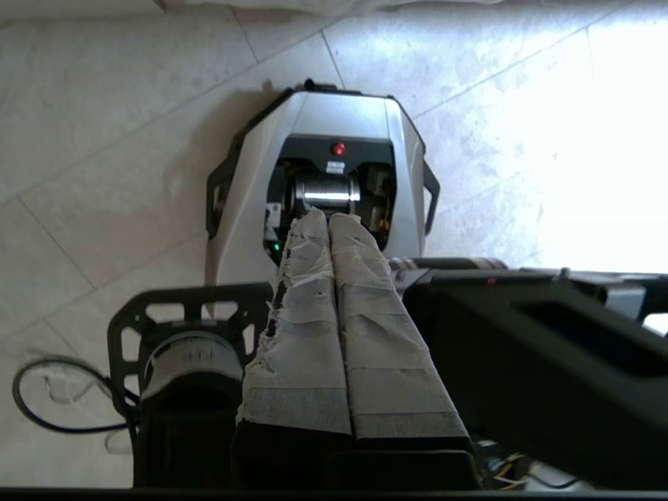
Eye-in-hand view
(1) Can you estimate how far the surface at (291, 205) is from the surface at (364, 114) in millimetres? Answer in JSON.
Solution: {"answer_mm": 274}
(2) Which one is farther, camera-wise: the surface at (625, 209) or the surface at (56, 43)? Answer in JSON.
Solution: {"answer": "surface at (625, 209)"}
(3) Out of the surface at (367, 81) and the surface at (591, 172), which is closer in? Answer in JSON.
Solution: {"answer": "surface at (367, 81)"}
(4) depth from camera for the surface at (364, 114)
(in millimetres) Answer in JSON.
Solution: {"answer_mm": 1020}
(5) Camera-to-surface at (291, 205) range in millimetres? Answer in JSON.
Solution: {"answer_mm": 1107}
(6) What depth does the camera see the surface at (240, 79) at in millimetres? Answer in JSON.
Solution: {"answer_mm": 1132}
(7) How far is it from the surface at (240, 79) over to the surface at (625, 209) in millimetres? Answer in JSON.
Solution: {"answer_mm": 1388}
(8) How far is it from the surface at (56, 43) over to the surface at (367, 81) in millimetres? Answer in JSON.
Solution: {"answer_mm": 771}
